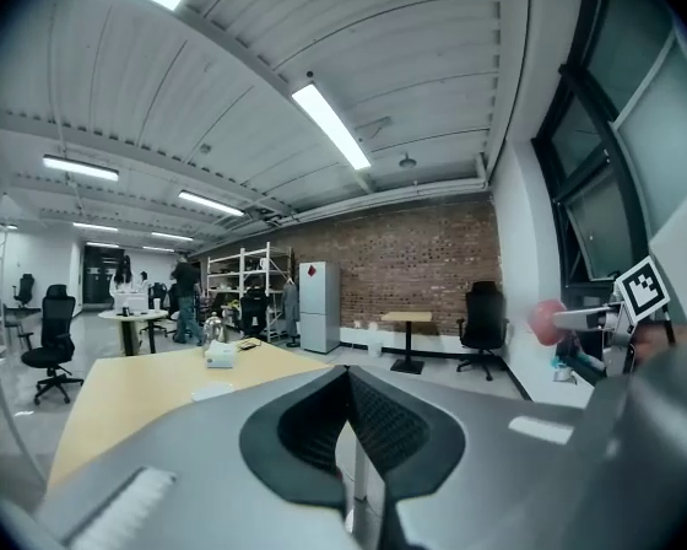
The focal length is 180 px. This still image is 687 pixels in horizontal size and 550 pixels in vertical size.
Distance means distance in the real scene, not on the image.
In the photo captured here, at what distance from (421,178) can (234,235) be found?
488.8 centimetres

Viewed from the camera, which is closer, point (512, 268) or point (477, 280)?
point (512, 268)

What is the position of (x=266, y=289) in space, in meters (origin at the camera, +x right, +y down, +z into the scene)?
(-1.459, 0.265, 3.360)

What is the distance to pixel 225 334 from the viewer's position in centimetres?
85.8

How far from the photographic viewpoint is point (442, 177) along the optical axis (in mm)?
2590

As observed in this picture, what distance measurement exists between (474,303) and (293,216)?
10.982 ft

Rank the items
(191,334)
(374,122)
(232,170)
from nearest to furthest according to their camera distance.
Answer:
(374,122) < (232,170) < (191,334)

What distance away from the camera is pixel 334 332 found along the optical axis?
10.108 ft

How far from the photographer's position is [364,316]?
10.242 feet

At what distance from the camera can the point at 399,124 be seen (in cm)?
164.6

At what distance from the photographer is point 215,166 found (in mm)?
2132

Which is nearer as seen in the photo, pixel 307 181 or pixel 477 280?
pixel 477 280

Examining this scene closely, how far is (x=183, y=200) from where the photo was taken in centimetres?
288.1

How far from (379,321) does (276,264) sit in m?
2.569

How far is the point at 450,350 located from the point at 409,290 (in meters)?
1.134

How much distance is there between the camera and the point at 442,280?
2.590 meters

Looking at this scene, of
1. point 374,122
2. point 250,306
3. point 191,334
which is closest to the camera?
point 374,122

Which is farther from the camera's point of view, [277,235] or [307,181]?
[277,235]

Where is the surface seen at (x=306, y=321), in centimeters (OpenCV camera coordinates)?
(-62.1, 76.3, 297.3)

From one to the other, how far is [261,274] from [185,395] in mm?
3803

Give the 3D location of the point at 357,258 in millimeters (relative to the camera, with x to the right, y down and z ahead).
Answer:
(249, -294, 3236)

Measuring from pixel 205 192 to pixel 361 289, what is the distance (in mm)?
3327

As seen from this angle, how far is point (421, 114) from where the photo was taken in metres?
1.470
